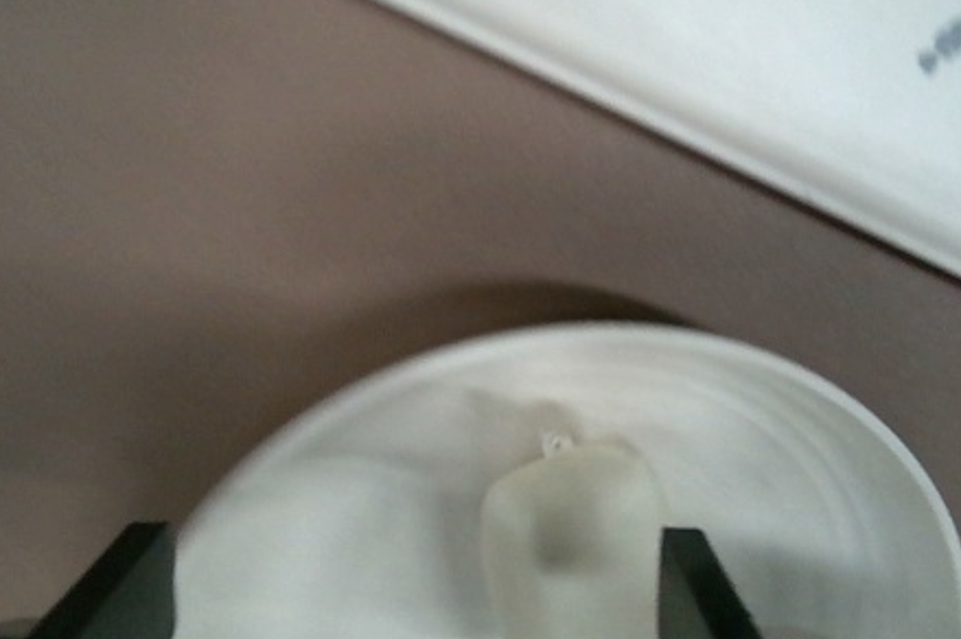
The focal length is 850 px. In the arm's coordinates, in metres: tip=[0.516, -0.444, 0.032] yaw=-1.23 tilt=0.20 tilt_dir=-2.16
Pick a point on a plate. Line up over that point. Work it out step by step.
Plate: pixel (857, 489)
Going straight down, the gripper lands at: (407, 502)
Gap right in the picture ≈ 0.105 m
Gap up in the picture ≈ -0.003 m
Picture right, in the arm's axes = (cos(yaw), sin(yaw)) = (cos(-1.23), sin(-1.23)) = (0.334, -0.942)
Picture up, in the arm's axes = (-sin(yaw), cos(yaw)) = (0.942, 0.334)
Move = gap right × picture right + gap up × picture up = 0.105 × (0.334, -0.942) + (-0.003) × (0.942, 0.334) = (0.032, -0.100) m
New position = tip + move = (0.516, -0.444) + (0.032, -0.100) = (0.548, -0.544) m
Distance to move = √(0.032² + (-0.100)²) = 0.105 m
Lined up to begin with (within 0.02 m)? 0.105 ≥ 0.02, so no
